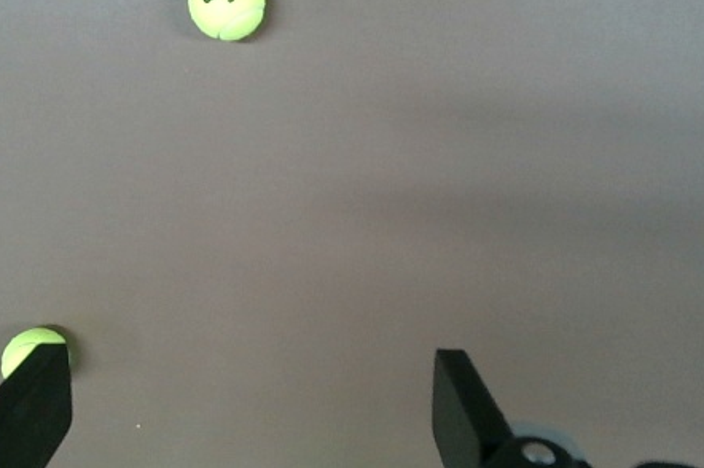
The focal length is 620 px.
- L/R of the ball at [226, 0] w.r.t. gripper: left
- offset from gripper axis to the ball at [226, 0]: 4.7 cm to the left / 15.9 cm up
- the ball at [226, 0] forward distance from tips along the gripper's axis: 39.2 cm
